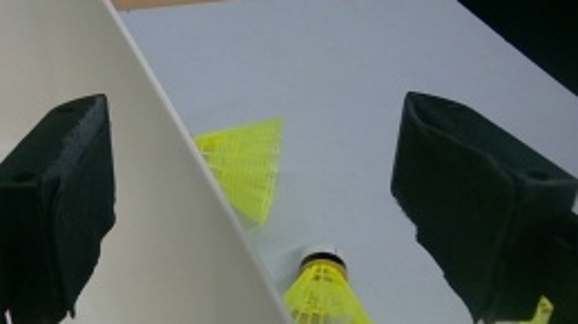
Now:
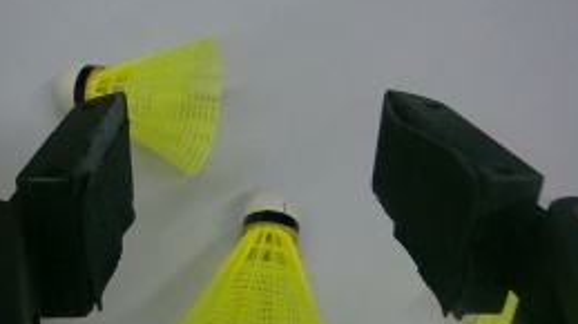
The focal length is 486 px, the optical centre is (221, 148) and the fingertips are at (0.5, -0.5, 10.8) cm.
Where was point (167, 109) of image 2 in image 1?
[242, 173]
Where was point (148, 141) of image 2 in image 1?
[226, 197]
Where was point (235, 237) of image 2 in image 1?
[294, 276]
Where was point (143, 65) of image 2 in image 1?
[225, 137]
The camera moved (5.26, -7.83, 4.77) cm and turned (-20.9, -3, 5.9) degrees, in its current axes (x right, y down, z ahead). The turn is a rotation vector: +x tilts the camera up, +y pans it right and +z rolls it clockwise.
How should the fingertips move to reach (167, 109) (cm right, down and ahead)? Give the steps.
Match in image 1: (242, 173)
Lens distortion: small
Corrected for the turn = (242, 173) rotated by (20.9, 3, -5.9) degrees = (263, -13)
Disparity in y = -13 − 109 = -122 px
Pixels from centre = -13 − 148 = -161 px
Depth = (focal length × move down − pixels from centre × move ahead) / disparity = (486 × (-7.83) − (-161) × 4.77) / (-122) = (-3805.38 − (-767.97)) / (-122) = -3037.41 / (-122) = 24.9 cm
Right of the camera = (x − centre x) × depth / focal length = (167 − 221) × 24.9 / 486 = -2.8 cm
Down from the camera = (y − centre y) × depth / focal length = (109 − 148) × 24.9 / 486 = -2.0 cm
From the fingertips = (right, down, depth) − fingertips = (-2.8, -2.0, 24.9) − (0.5, -0.5, 10.8) = (-3.3, -1.5, 14.1) cm
Between the fingers? no
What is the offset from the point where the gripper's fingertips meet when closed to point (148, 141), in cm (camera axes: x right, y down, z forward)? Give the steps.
Match in image 1: (226, 197)
Lens distortion: small
Corrected for the turn = (226, 197) rotated by (20.9, 3, -5.9) degrees = (248, 14)
Disparity in y = 14 − 141 = -127 px
Pixels from centre = 14 − 148 = -134 px
Depth = (focal length × move down − pixels from centre × move ahead) / disparity = (486 × (-7.83) − (-134) × 4.77) / (-127) = (-3805.38 − (-639.18)) / (-127) = -3166.2 / (-127) = 24.9 cm
Right of the camera = (x − centre x) × depth / focal length = (148 − 221) × 24.9 / 486 = -3.7 cm
Down from the camera = (y − centre y) × depth / focal length = (141 − 148) × 24.9 / 486 = -0.4 cm
From the fingertips = (right, down, depth) − fingertips = (-3.7, -0.4, 24.9) − (0.5, -0.5, 10.8) = (-4.2, 0.1, 14.1) cm
Between the fingers? no
